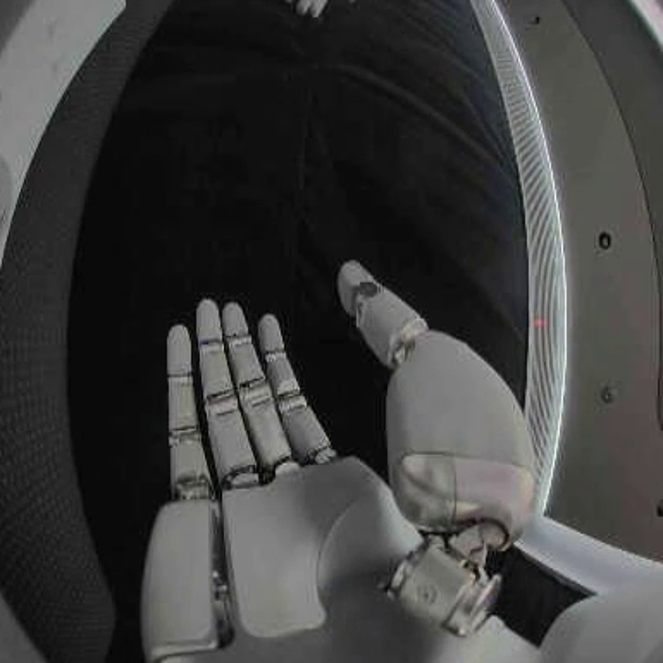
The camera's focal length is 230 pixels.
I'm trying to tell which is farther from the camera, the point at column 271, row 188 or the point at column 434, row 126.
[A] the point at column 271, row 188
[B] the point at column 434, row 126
B
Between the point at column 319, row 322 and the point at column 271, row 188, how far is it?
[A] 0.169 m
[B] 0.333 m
B
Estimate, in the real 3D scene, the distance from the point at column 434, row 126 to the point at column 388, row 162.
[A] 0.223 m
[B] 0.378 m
B
